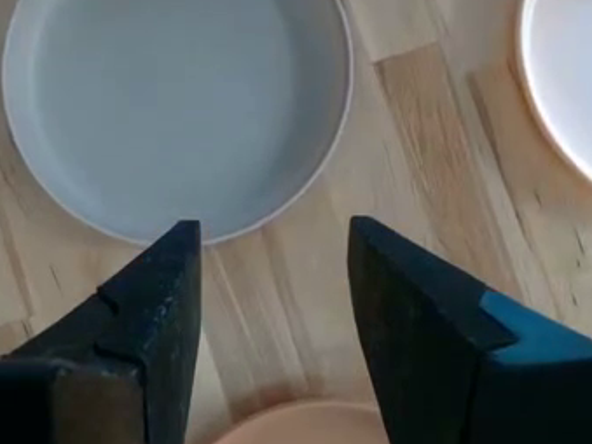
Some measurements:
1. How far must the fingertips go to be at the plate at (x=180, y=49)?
22.4 centimetres.
